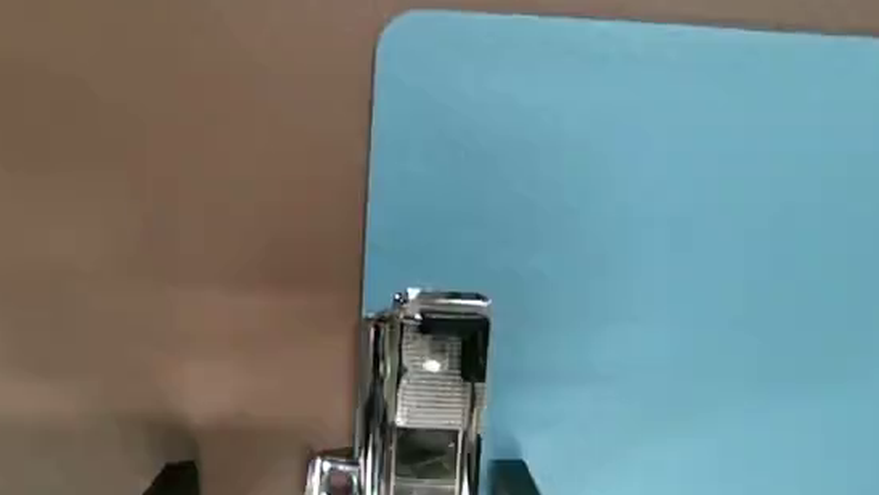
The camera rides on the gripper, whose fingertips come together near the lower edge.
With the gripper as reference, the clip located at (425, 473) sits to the right.
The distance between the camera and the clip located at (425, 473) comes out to 15 cm.
